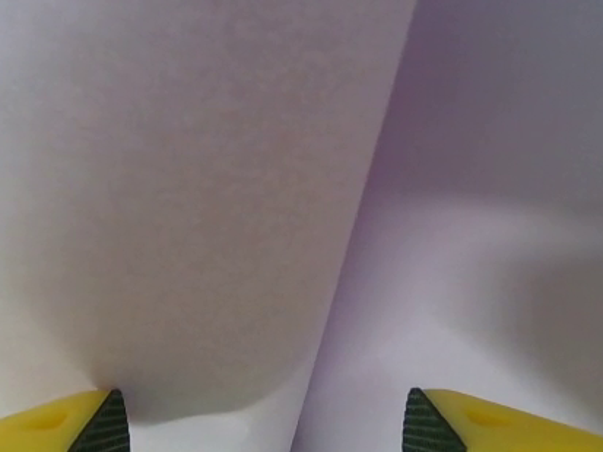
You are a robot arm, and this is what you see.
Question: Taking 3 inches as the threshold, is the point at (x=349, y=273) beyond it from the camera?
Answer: yep

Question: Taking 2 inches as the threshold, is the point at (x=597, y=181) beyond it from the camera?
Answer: yep

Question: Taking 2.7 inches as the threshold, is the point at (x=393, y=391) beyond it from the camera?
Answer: yep

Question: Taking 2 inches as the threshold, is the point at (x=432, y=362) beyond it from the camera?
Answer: yep

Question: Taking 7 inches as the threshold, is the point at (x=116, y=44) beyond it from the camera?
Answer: nope

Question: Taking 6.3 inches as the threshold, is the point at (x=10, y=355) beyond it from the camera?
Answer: nope

